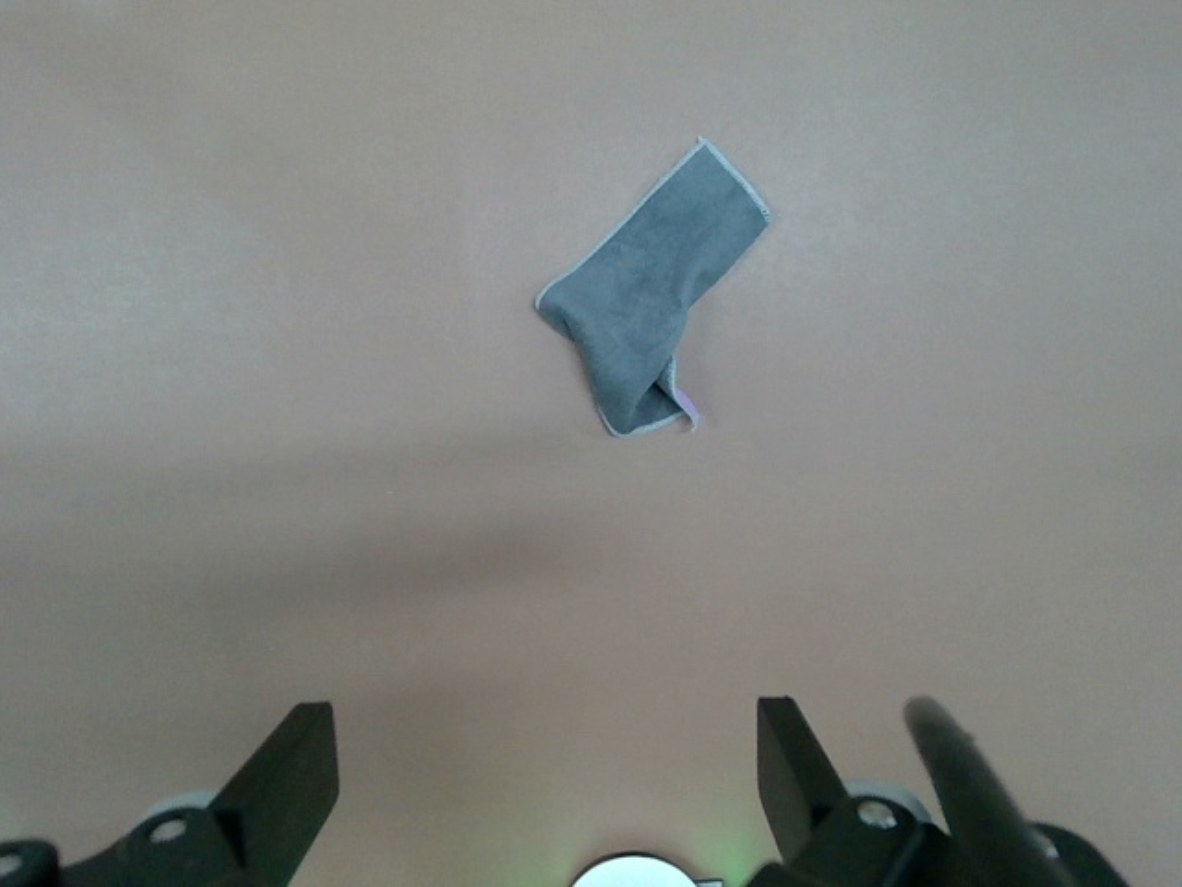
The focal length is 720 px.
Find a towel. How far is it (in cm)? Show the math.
Pixel: (621, 303)
Edge pixels: (591, 384), (769, 213)
Apparent size = sqrt((769 - 591)^2 + (384 - 213)^2) = 247 px
True size ≈ 21.1 cm
Distance from the camera = focal length * true size / apparent size = 720 * 21.1 / 247 = 61.5 cm
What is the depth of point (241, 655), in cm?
68.9
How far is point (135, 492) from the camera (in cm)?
65.9
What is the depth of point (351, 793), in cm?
71.8
